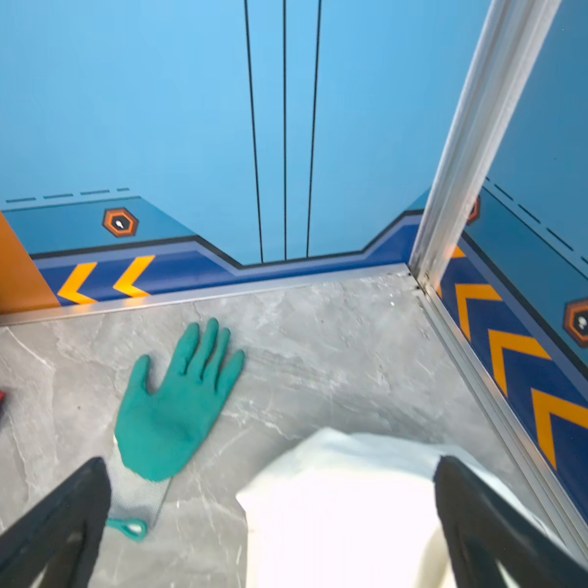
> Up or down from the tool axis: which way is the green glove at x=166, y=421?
Down.
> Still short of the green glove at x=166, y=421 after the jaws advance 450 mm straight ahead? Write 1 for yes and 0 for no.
0
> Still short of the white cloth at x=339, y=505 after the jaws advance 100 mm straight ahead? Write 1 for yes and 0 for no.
0
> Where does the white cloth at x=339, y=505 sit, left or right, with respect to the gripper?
Right.
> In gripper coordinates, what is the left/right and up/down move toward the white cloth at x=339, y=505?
Right 46 mm, down 131 mm.
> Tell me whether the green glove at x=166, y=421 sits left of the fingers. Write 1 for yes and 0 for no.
1
